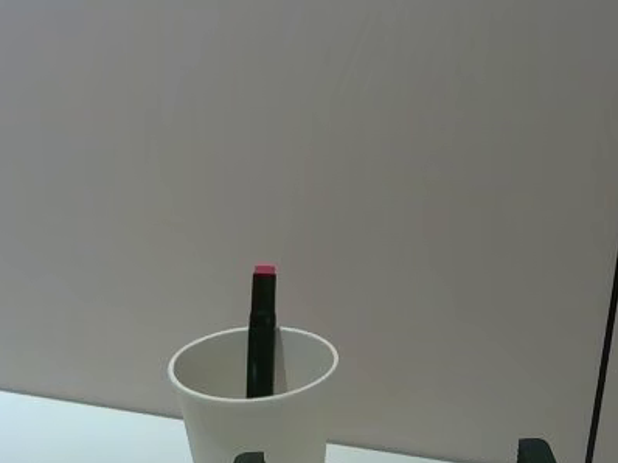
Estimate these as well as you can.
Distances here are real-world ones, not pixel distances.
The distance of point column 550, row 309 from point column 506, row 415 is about seventy-nine millimetres.
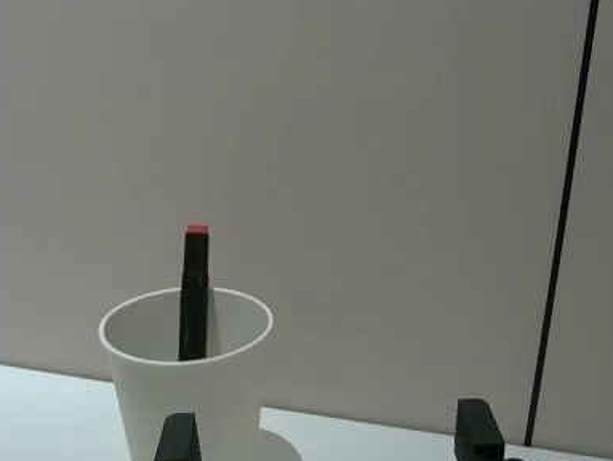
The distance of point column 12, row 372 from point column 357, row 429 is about two hundred sixty-nine millimetres.
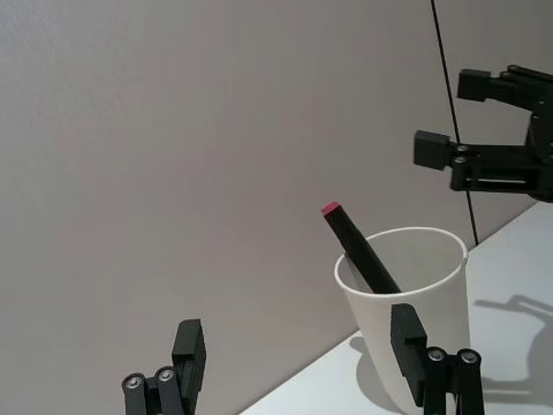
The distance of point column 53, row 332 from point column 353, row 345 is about two hundred forty-six millimetres.
